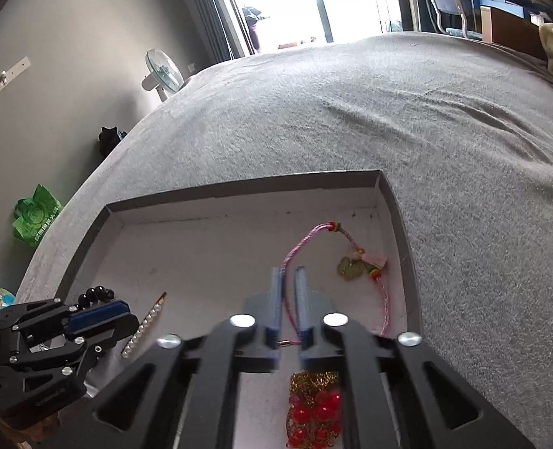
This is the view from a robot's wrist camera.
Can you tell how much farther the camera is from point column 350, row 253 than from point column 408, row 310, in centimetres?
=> 5.6 centimeters.
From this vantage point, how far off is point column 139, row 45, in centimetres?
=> 120.6 centimeters.
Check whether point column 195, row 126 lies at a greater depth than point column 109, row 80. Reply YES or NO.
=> NO.
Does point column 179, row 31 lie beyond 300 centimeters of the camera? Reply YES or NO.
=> NO.
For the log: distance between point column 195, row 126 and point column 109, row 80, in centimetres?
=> 147.5 centimeters.
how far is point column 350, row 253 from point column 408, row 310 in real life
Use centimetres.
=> 6.1 centimeters.
